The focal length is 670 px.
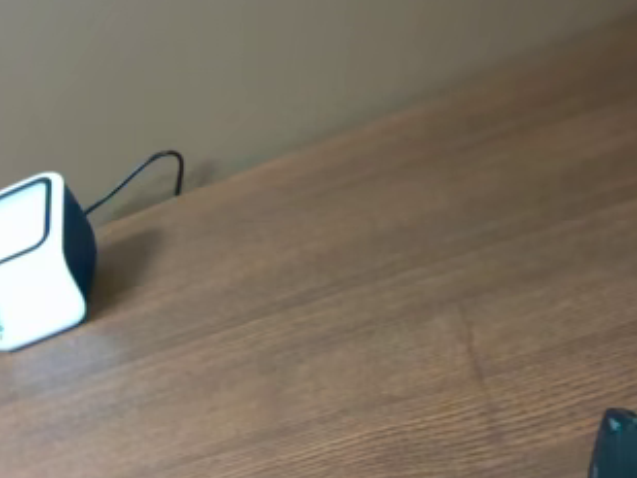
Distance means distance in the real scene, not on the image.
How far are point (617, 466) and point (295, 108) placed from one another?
21.86 inches

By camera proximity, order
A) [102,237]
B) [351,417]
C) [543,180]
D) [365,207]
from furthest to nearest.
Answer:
[102,237] > [365,207] > [543,180] > [351,417]

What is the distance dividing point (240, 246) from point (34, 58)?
26.3 centimetres

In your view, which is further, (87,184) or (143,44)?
(87,184)

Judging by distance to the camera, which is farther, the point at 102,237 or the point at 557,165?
the point at 102,237

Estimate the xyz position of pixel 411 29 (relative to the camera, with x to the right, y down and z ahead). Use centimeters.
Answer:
(8.2, -18.8, 59.4)

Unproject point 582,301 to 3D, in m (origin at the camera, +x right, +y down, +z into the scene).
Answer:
(0.130, 0.031, 0.345)

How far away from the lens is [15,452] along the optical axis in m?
0.411

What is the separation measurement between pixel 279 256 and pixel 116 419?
0.516 feet

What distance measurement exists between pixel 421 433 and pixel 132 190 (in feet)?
1.411

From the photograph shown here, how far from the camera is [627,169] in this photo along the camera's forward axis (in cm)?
41.8

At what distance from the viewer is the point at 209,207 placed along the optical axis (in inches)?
23.47

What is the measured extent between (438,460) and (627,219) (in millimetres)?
181

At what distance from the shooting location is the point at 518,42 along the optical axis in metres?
0.609

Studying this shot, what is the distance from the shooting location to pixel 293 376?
377 mm

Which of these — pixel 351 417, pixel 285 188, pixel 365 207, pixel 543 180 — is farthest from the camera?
pixel 285 188

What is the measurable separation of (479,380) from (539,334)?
3.8 centimetres

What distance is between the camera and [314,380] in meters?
0.368

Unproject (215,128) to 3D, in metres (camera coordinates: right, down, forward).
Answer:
(-0.099, -0.105, 0.627)

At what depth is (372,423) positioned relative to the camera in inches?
12.99

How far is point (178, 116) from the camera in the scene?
616mm

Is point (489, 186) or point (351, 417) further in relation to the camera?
point (489, 186)

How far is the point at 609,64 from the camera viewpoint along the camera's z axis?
0.538 metres
